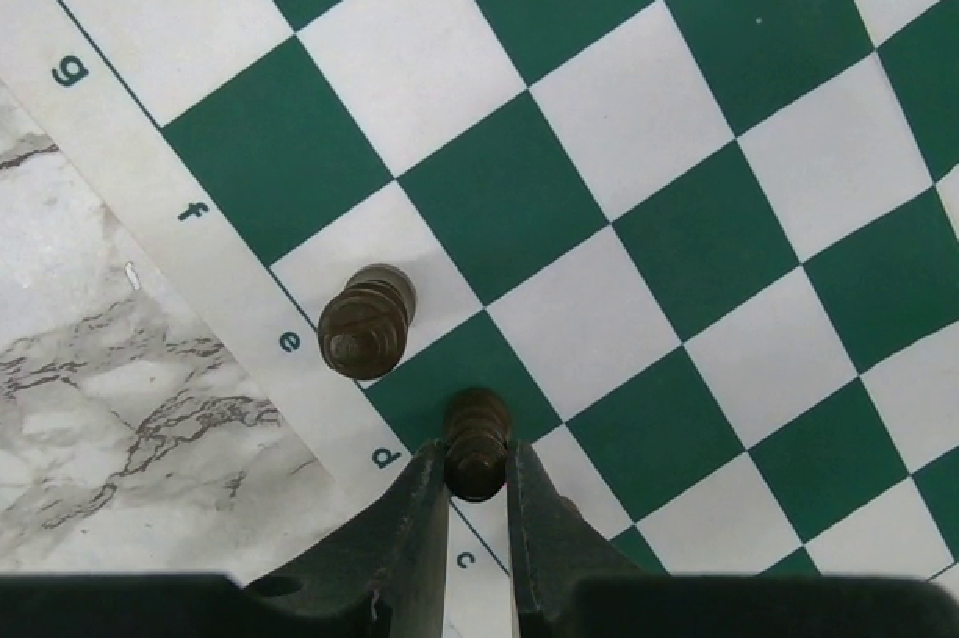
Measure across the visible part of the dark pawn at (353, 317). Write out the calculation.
Actual size ≈ 1.5 cm
Edge pixels: (323, 310), (406, 330)
Size in pixels = √((406 - 323)² + (330 - 310)²) = 85 px
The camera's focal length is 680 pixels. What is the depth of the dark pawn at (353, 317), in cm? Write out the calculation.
Depth = focal length · actual size / size in pixels = 680 · 1.5 / 85 = 12.0 cm
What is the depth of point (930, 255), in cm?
17.8
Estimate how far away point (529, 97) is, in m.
0.157
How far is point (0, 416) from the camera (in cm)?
16.2
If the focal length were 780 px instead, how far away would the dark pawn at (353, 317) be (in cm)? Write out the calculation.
Depth = focal length · actual size / size in pixels = 780 · 1.5 / 85 = 13.8 cm
